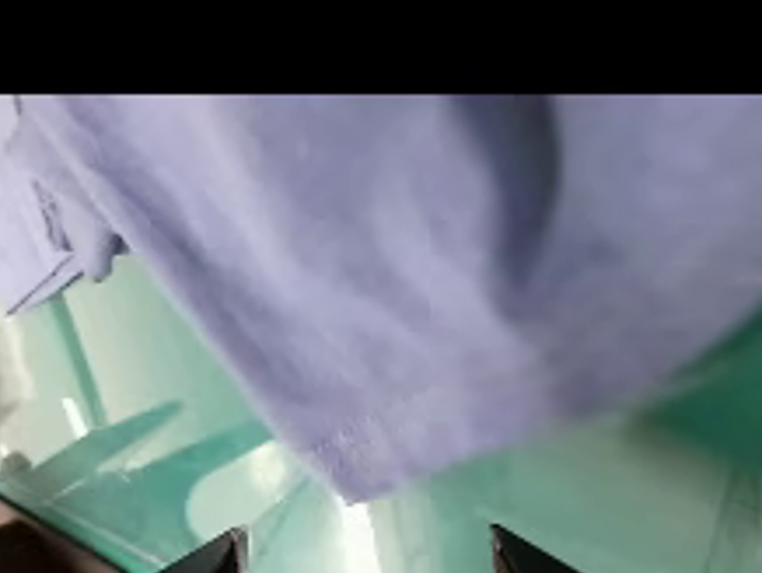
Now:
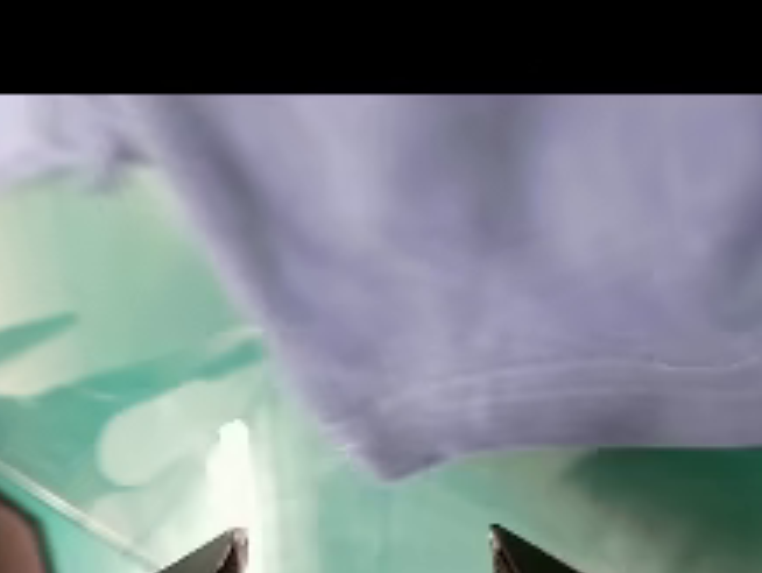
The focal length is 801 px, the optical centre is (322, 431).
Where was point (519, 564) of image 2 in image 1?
on the gripper
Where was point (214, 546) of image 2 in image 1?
on the gripper
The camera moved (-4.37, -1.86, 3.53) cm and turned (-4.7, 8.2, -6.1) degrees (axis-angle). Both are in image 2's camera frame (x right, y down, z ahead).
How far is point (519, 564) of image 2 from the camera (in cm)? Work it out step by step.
Match in image 1: it moves with the camera, so can't triangulate
Depth ≈ 15.1 cm
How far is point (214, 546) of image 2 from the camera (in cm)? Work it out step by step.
Match in image 1: it moves with the camera, so can't triangulate
Depth ≈ 15.4 cm
